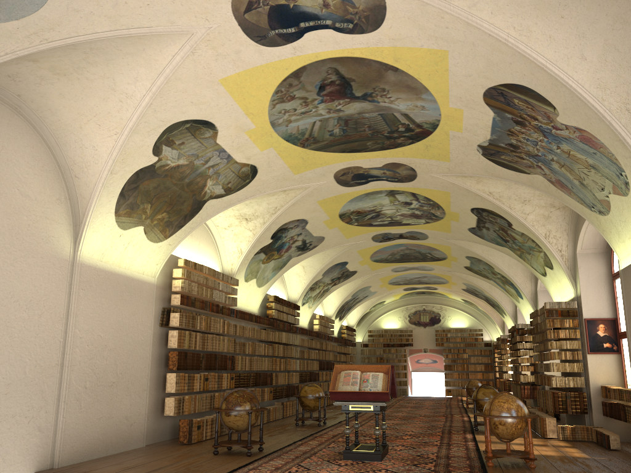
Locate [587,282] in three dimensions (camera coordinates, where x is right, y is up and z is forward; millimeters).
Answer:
(7871, -1012, 15808)

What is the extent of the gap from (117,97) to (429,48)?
18.6 ft

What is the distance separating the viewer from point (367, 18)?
8.88 meters

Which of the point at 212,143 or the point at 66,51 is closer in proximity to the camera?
the point at 66,51

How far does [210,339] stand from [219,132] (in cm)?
671

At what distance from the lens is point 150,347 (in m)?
13.9

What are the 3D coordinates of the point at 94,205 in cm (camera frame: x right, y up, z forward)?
(-455, 87, 1125)

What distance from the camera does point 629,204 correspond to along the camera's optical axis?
10103 millimetres

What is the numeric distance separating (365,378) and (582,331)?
7841 mm

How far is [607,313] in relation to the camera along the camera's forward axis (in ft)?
50.8

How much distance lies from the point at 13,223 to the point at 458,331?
115 ft

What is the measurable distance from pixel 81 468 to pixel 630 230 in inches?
455

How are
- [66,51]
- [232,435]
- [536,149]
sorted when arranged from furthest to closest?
[232,435]
[536,149]
[66,51]

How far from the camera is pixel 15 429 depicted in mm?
9620

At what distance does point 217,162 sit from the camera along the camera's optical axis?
43.0 feet

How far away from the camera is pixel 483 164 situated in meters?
13.6

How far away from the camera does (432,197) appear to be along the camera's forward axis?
697 inches

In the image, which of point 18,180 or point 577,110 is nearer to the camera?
point 577,110

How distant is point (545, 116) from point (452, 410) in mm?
18660

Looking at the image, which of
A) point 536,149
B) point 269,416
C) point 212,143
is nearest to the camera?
point 536,149

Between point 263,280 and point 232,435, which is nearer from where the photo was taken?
point 232,435

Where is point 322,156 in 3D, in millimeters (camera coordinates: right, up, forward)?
(189, 2416, 14550)

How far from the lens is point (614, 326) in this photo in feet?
50.4
